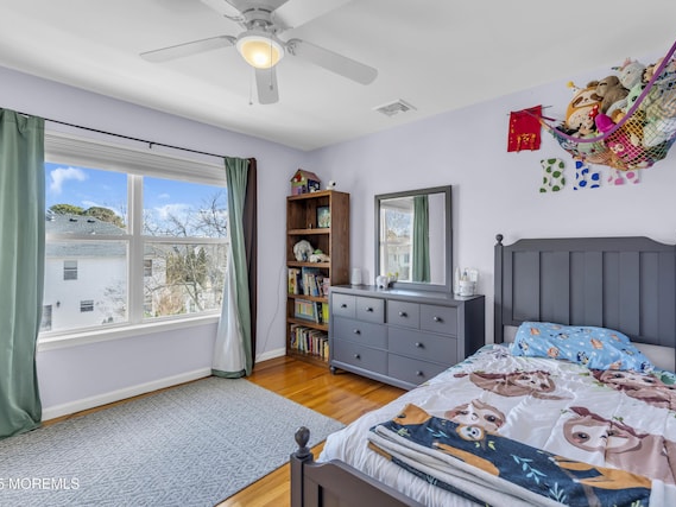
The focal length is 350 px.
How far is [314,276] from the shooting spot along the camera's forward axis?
396cm

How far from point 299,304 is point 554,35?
126 inches

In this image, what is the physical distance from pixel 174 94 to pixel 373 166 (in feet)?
6.25

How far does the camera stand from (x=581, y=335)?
2.16 meters

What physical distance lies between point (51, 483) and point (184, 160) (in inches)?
98.5

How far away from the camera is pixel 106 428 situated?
2451 mm

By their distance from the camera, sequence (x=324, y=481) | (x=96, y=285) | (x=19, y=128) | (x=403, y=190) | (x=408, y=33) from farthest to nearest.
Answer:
1. (x=403, y=190)
2. (x=96, y=285)
3. (x=19, y=128)
4. (x=408, y=33)
5. (x=324, y=481)

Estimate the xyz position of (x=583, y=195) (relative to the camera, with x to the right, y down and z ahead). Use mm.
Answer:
(1672, -396, 2398)

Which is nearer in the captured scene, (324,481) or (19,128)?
(324,481)

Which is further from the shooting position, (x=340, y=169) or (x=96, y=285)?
(x=340, y=169)

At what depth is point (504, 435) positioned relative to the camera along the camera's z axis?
1.25 metres

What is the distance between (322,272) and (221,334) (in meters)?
1.28

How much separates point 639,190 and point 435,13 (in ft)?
5.48

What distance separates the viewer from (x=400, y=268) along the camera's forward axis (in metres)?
3.41

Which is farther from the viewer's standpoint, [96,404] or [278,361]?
[278,361]

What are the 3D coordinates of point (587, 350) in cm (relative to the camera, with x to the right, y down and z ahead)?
(146, 57, 206)

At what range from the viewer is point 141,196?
10.2 ft

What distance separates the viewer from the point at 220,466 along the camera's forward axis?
6.66 ft

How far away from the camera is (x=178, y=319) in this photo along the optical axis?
330cm

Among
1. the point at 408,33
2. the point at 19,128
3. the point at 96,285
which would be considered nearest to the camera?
the point at 408,33

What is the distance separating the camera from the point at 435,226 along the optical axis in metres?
3.16

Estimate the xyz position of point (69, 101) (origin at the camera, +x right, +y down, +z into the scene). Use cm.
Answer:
(-198, -112, 264)

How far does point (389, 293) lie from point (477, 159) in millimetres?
1337
